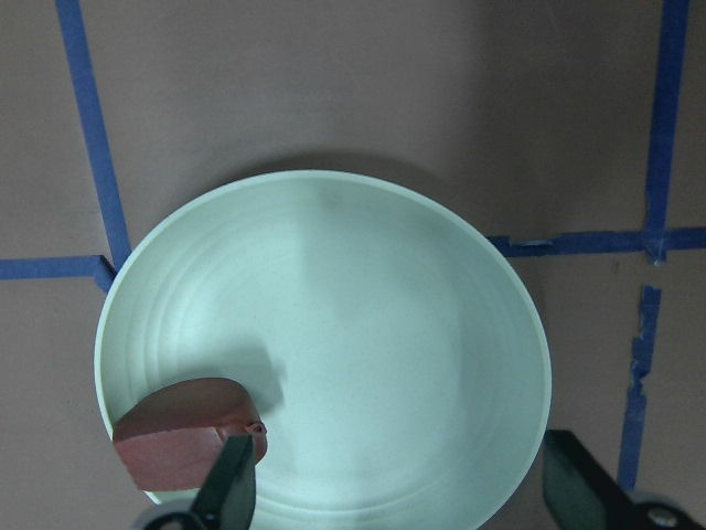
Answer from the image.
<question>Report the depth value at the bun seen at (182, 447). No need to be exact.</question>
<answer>Around 21 cm.</answer>
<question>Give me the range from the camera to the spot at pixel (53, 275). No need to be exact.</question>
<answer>24 cm from the camera.</answer>
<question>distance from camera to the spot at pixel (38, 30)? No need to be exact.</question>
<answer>I'd say 21 cm.</answer>
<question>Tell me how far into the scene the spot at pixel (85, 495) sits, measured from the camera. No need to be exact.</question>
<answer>It's about 28 cm away.</answer>
